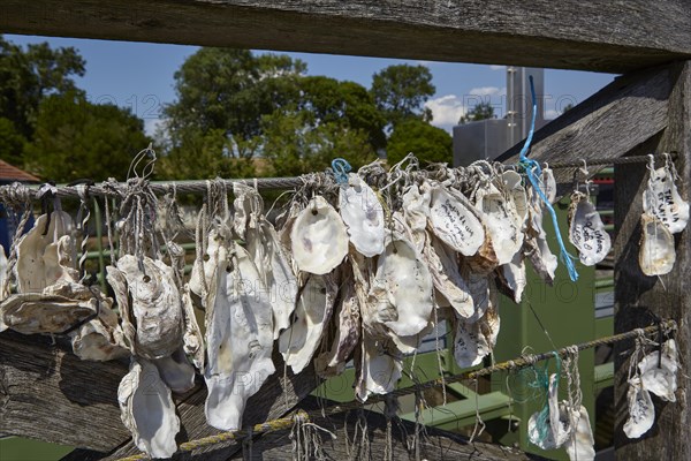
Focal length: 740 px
Query: I'd like the distance from the camera to the wooden plank at [604, 123].
Result: 942 millimetres, roughly.
Query: From the camera, how far is the blue ribbon at [534, 183]?
Result: It's about 842 millimetres away.
Query: closer one? the spot at pixel [548, 37] / the spot at pixel [89, 4]
Result: Should be the spot at pixel [89, 4].
Query: How far back from the lens is the hanging oyster shell at [236, 340]?
Result: I'd estimate 715 millimetres.
Query: Tell me: the spot at pixel [152, 281] or the spot at pixel [546, 4], which is nearer the camera?
Result: Pretty sure it's the spot at pixel [152, 281].
Query: Tell me how far it is between the hanging oyster shell at [236, 340] and the wooden plank at [604, 123].
Result: Looks like 546 millimetres.
Query: What distance separates the spot at pixel [152, 281] from the blue ribbon at [534, 183]?
Result: I get 436 millimetres.
